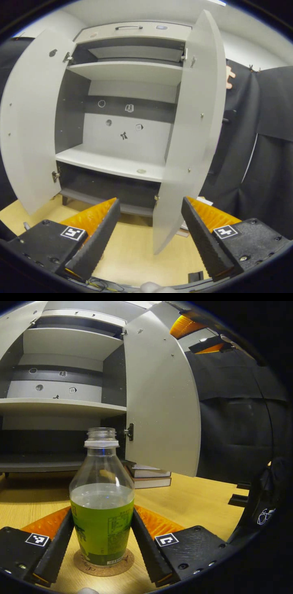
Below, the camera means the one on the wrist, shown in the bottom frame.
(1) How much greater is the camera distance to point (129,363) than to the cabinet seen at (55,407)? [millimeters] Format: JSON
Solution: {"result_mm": 104}
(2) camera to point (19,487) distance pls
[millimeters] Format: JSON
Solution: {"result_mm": 278}
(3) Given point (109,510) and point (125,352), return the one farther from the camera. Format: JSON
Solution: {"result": "point (125,352)"}
